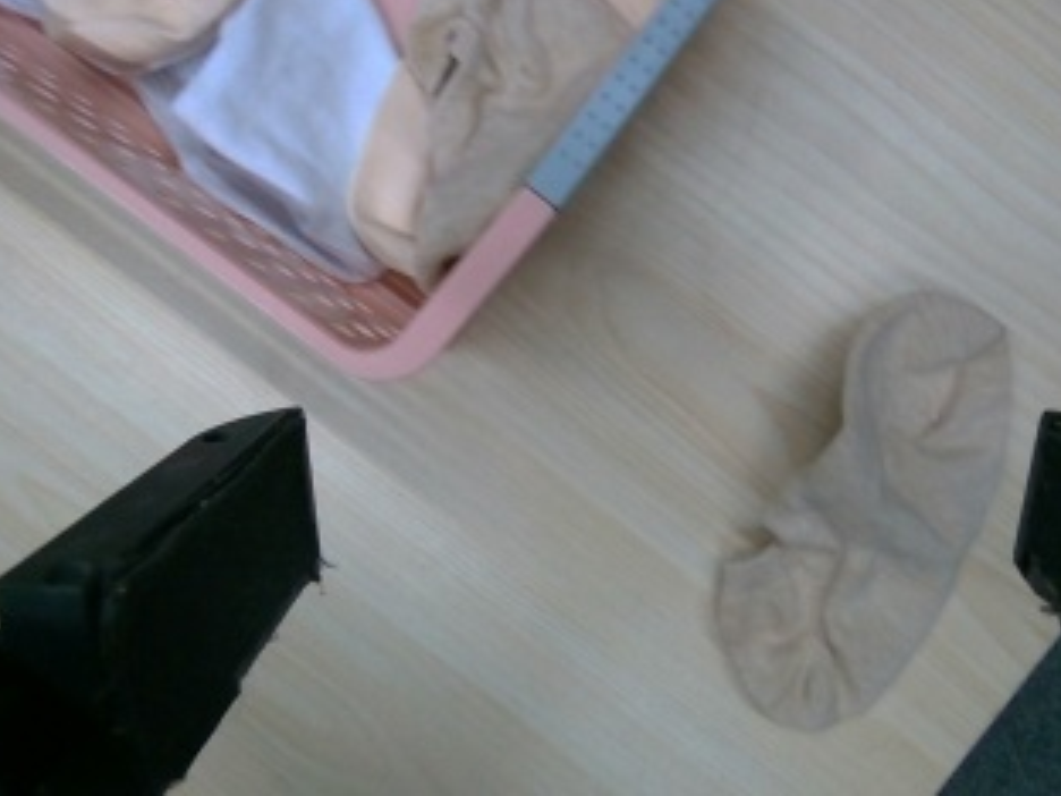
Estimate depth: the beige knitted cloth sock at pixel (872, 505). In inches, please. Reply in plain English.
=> The beige knitted cloth sock at pixel (872, 505) lies at roughly 10.7 inches from the camera.
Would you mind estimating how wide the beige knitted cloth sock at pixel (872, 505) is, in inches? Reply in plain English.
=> The width across the beige knitted cloth sock at pixel (872, 505) works out to 2.6 inches.
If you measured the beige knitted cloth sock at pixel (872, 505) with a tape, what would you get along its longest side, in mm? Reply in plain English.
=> Measured end to end, the beige knitted cloth sock at pixel (872, 505) is approximately 169 millimeters.
